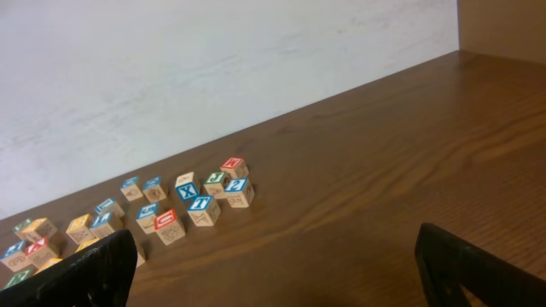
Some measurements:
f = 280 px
Operator: The plain-faced cube at 169,230 within 17 inches of the fingers' ends?
A) Yes
B) No
Robot: A) Yes
